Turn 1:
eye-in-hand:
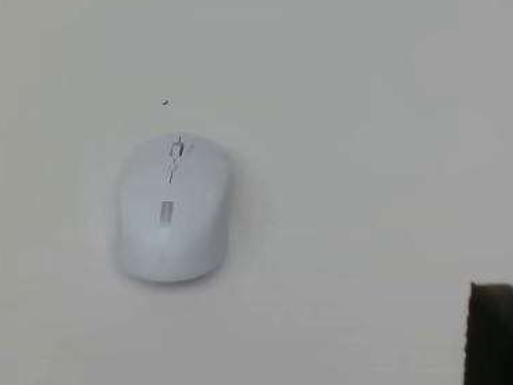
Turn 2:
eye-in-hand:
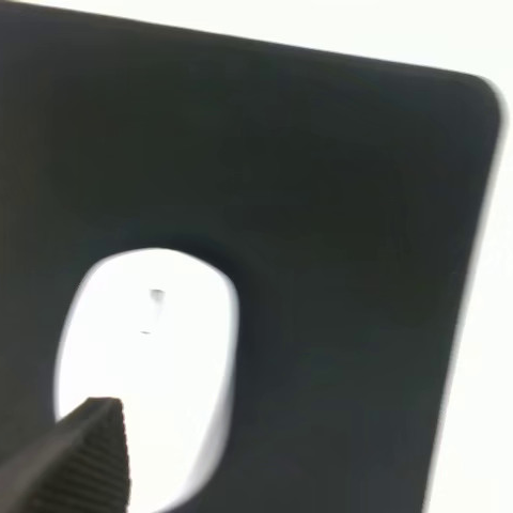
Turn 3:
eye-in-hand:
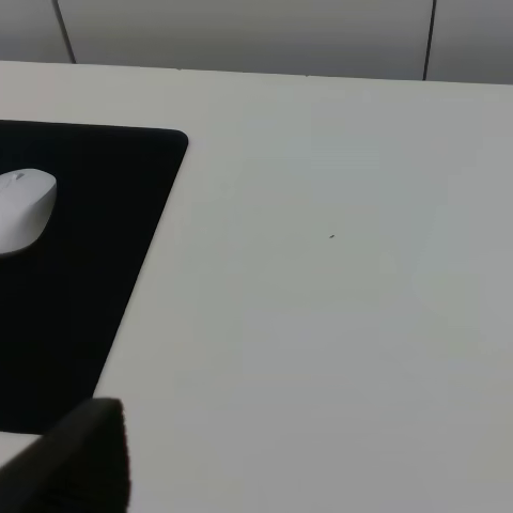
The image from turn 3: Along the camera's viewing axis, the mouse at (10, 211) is 49.5cm out.
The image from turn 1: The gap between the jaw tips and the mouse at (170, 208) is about 30.6cm.
